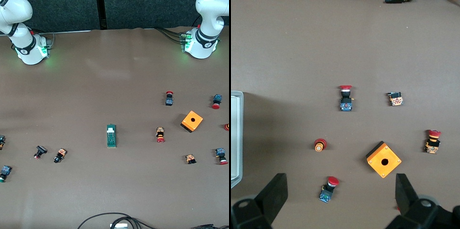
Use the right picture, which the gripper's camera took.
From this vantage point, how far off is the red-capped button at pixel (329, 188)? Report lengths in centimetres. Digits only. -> 59.4
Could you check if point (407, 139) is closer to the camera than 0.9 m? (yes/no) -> yes
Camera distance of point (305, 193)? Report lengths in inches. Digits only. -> 24.5
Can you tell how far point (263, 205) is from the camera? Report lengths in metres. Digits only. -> 0.117
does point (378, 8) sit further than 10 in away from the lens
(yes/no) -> yes
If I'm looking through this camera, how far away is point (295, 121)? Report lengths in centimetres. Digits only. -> 59.8
